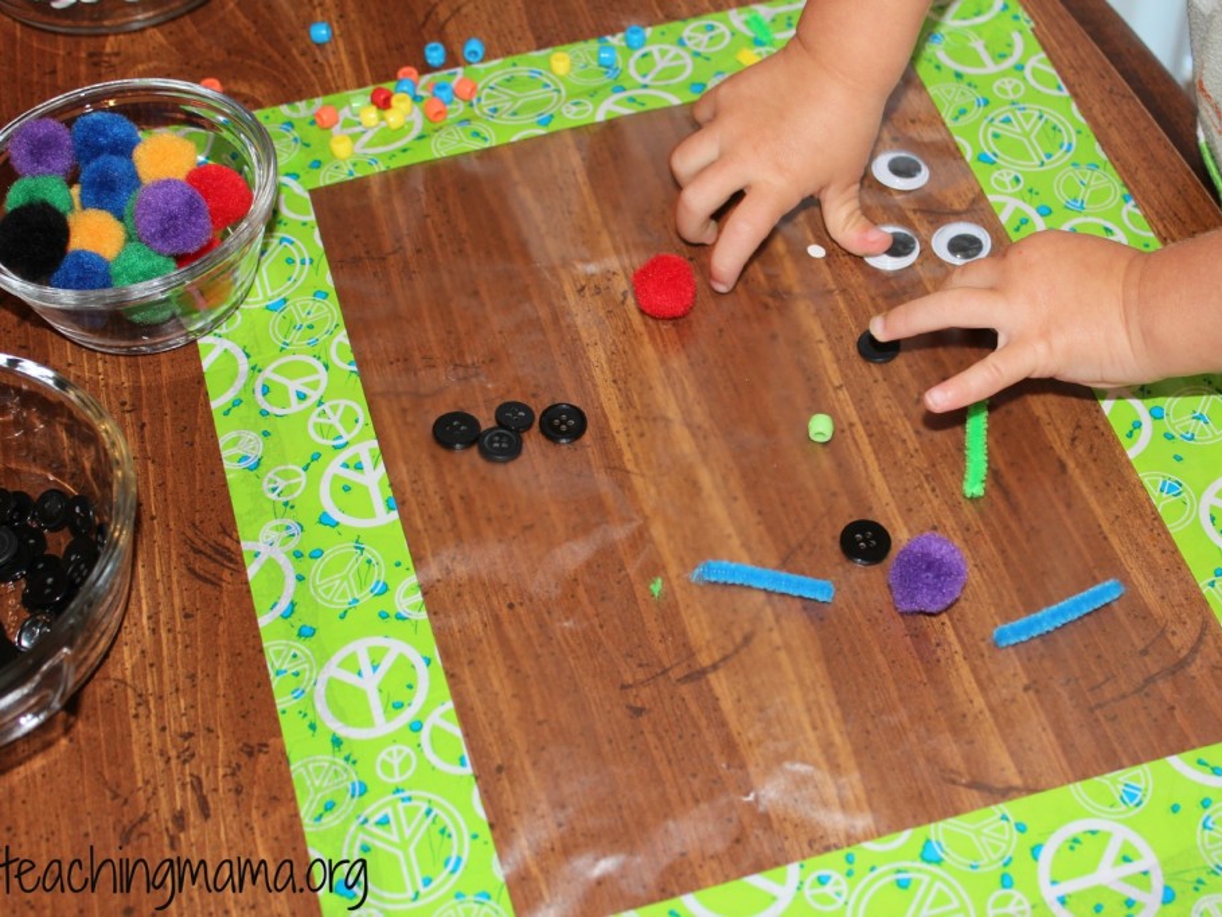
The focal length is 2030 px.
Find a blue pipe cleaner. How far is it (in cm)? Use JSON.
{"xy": [762, 580], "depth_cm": 66.4}
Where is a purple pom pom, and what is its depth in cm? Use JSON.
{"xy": [926, 574], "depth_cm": 65.6}
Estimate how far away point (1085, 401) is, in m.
0.711
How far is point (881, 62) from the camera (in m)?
0.743
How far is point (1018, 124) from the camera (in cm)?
78.4
